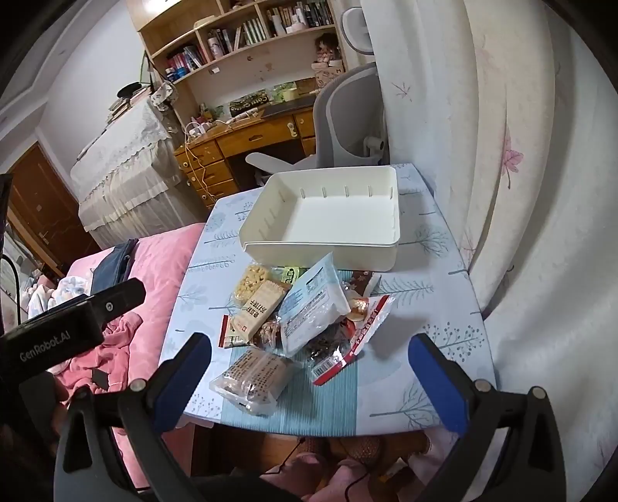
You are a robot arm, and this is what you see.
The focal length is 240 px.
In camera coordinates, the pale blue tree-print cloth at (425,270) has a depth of 41 centimetres.
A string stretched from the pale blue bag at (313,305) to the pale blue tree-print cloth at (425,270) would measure 23 centimetres.
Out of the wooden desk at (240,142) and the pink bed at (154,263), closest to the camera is the pink bed.
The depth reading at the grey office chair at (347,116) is 60 centimetres.
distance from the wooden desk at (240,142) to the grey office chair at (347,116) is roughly 85 centimetres
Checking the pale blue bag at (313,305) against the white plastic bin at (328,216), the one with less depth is the pale blue bag.
